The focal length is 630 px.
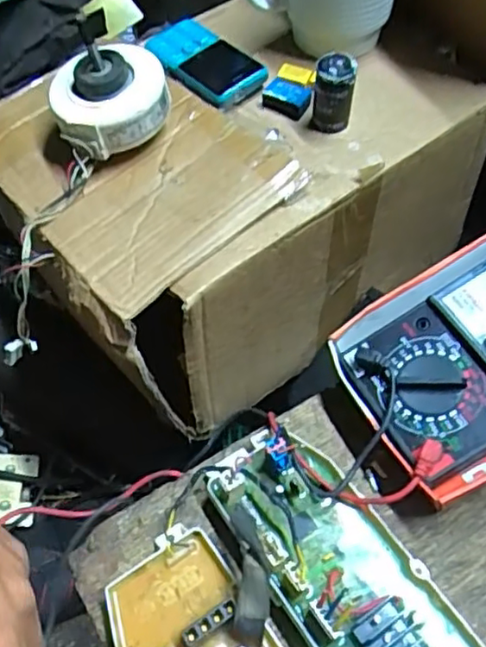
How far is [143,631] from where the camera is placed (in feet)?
1.116

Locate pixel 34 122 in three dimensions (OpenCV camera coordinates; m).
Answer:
(-0.177, -0.170, 0.535)

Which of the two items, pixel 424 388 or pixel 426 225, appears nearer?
pixel 424 388

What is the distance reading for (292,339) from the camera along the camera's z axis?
57.6 centimetres

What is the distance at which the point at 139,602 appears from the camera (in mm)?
351

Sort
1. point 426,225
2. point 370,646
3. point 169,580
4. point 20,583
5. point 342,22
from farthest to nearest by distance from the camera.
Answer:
point 426,225, point 342,22, point 169,580, point 370,646, point 20,583

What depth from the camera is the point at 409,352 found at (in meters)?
0.402

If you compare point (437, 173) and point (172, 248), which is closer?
point (172, 248)

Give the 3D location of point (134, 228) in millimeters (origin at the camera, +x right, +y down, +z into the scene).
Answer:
(-80, -70, 461)

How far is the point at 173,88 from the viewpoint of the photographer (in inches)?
21.16

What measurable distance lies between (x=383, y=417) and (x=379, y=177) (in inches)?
7.74

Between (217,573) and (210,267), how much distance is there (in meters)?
0.195

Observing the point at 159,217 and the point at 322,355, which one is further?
the point at 322,355

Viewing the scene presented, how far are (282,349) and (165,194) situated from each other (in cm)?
18.6

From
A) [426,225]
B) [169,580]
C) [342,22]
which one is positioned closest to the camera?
[169,580]

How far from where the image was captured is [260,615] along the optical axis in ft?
1.067

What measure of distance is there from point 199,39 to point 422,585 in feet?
1.546

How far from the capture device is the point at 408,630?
0.324 meters

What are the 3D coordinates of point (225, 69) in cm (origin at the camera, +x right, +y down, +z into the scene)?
(-1.6, -22.4, 56.2)

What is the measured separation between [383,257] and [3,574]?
0.447m

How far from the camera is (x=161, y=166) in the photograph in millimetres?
493

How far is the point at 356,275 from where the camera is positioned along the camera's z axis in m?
0.578

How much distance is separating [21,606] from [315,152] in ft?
1.249
